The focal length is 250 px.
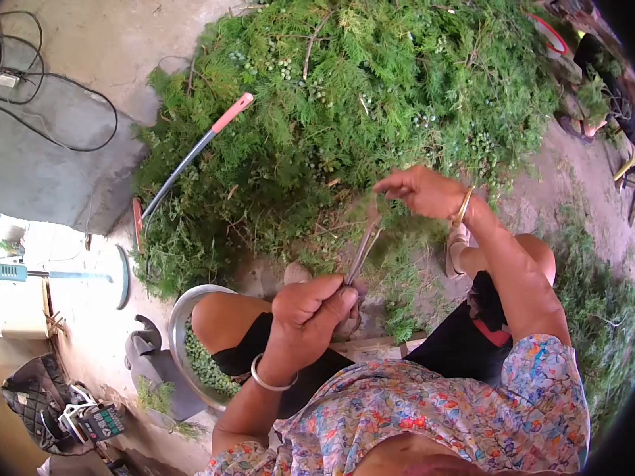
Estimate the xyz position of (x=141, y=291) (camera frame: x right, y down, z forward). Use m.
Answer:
(-0.899, 0.288, 0.998)

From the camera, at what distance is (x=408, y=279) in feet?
2.306

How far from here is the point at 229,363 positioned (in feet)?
1.227

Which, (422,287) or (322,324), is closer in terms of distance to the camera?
(322,324)

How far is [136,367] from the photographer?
2.139 ft

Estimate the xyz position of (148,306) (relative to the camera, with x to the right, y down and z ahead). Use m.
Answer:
(-0.828, 0.355, 0.967)

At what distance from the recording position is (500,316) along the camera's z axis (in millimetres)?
264

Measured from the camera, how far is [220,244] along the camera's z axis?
85.4 cm

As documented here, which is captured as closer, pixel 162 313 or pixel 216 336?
pixel 216 336

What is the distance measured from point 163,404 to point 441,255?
1.076 meters

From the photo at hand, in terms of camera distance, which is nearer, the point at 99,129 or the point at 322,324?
the point at 322,324

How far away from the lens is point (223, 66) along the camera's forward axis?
531mm

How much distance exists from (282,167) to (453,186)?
1.666 feet

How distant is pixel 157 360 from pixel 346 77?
1.106 metres

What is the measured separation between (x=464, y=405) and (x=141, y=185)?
44.29 inches

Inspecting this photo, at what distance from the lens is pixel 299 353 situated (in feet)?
0.654

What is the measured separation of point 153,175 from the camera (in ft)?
2.512

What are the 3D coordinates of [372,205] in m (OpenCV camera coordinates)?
(0.177, -0.103, 0.766)

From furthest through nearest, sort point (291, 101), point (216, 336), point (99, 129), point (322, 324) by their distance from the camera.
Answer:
point (99, 129)
point (291, 101)
point (216, 336)
point (322, 324)

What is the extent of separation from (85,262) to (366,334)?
6.626 ft

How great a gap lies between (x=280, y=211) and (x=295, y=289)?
2.018 ft

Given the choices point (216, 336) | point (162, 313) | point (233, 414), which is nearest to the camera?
point (233, 414)

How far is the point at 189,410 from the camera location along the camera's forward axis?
622 millimetres
